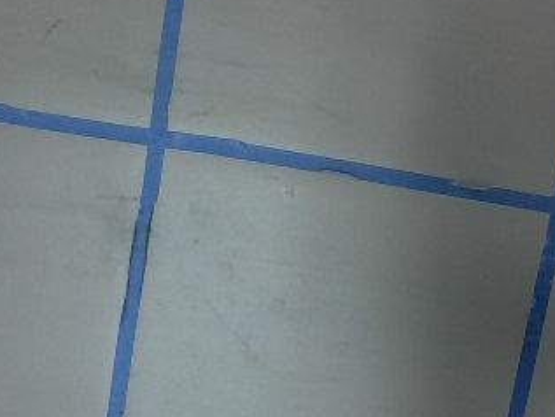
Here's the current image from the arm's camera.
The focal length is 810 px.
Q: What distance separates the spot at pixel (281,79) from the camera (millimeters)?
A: 468 mm.
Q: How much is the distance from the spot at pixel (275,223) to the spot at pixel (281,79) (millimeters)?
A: 85 mm.
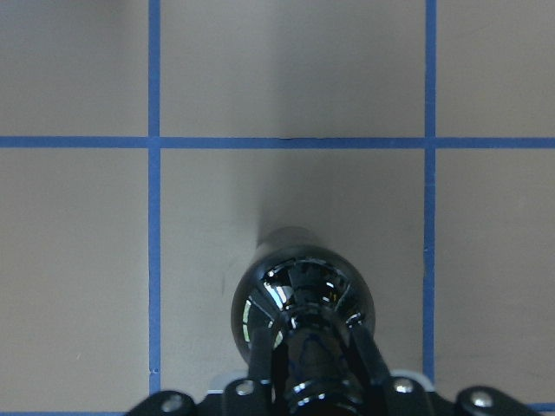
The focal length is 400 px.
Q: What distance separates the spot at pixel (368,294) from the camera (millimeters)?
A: 206 mm.
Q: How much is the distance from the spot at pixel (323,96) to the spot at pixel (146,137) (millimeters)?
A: 157 mm.
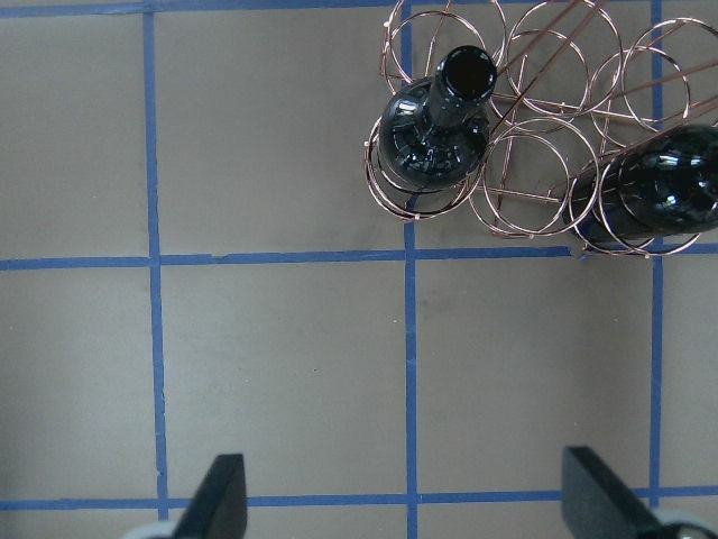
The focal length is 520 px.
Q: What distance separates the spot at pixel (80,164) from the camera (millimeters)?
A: 490 mm.
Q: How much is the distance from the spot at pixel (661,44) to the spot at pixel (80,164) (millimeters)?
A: 560 mm.
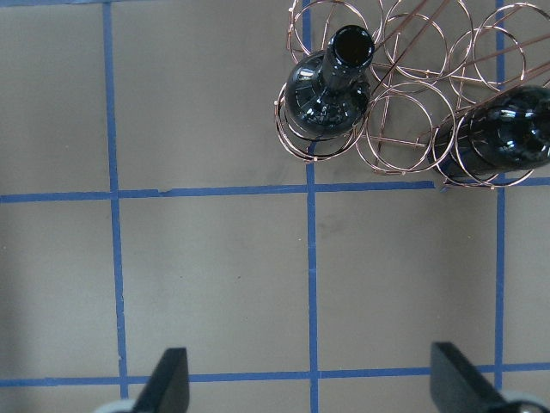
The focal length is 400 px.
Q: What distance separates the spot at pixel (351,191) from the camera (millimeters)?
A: 493 mm.
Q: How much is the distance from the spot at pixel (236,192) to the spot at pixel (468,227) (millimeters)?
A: 293 mm.
